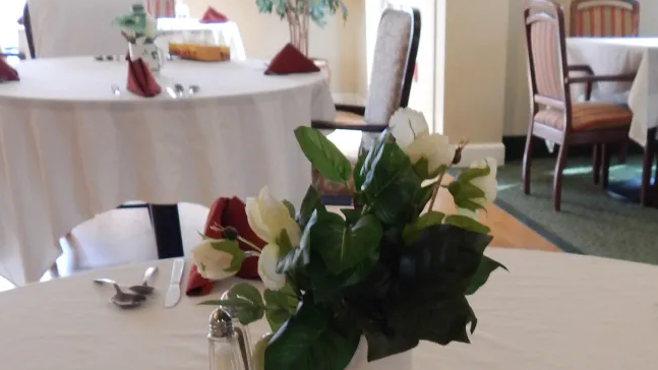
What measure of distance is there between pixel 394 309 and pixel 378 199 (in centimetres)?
8

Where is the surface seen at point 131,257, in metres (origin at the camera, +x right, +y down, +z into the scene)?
(-0.81, 0.30, 2.83)

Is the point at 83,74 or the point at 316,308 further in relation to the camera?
the point at 83,74

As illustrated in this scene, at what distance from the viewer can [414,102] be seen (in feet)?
16.0

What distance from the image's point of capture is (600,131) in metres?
3.24

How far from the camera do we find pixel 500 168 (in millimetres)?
4144

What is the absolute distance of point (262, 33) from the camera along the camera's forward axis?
6165 millimetres

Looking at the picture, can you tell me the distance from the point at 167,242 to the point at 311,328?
1994 millimetres

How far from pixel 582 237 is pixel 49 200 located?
7.14 ft

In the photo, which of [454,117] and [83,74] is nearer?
[83,74]

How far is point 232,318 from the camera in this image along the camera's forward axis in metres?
0.54

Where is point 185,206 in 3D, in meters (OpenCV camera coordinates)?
(-0.71, 0.11, 3.42)

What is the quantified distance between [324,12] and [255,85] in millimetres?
3934

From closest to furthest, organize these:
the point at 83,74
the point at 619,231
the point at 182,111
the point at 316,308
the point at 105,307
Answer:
the point at 316,308 < the point at 105,307 < the point at 182,111 < the point at 83,74 < the point at 619,231

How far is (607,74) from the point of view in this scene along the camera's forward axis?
3.45 m

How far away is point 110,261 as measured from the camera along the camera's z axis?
2813mm

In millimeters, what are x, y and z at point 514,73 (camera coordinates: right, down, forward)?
(1149, -691, 4291)

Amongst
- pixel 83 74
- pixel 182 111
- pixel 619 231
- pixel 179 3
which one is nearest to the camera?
pixel 182 111

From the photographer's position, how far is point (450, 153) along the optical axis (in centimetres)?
49

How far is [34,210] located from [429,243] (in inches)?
69.0

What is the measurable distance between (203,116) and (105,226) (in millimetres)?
1479

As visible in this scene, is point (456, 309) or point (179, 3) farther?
point (179, 3)

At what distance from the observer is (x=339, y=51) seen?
20.8 ft
